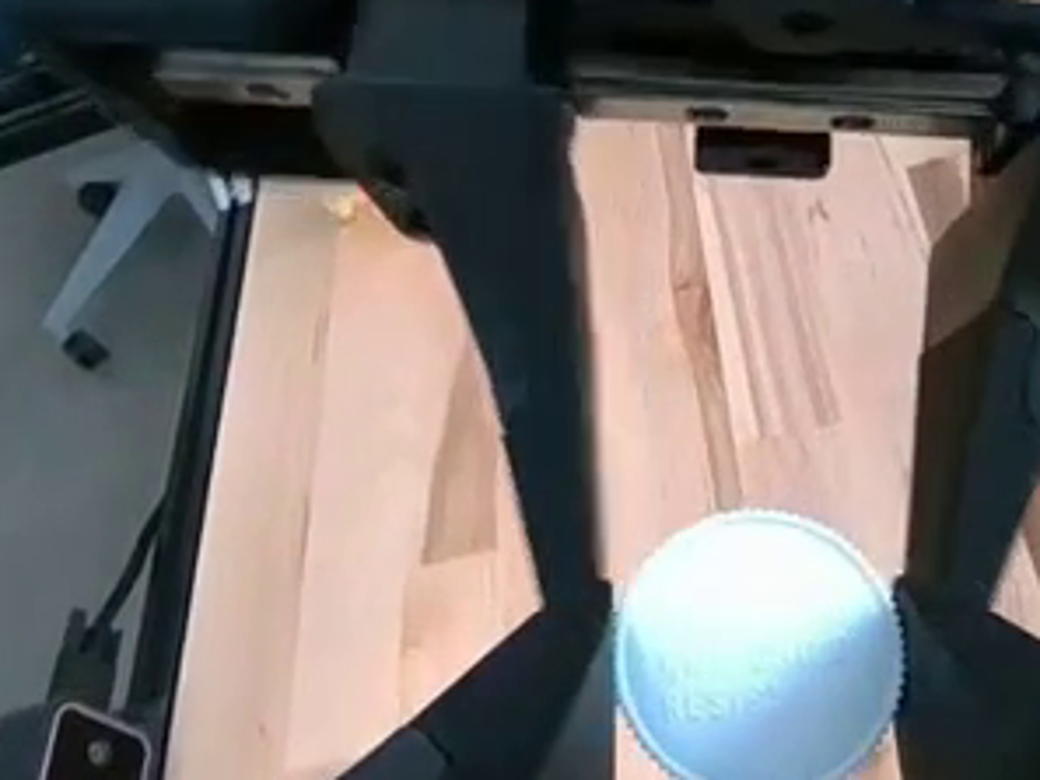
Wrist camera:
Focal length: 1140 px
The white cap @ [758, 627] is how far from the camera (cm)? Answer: 10 cm
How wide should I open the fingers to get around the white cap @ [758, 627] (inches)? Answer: 1 in
